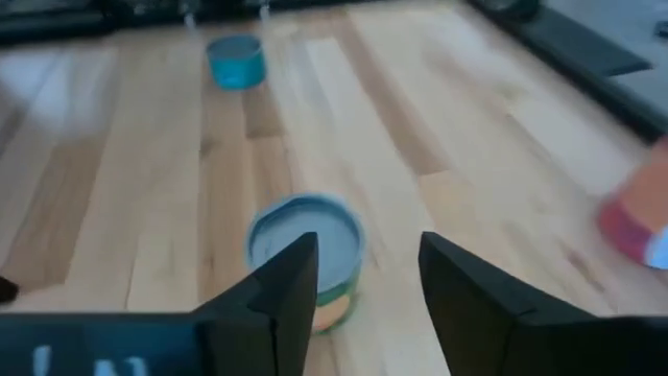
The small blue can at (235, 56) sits 371 mm from the camera.
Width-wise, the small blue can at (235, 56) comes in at 59 mm.
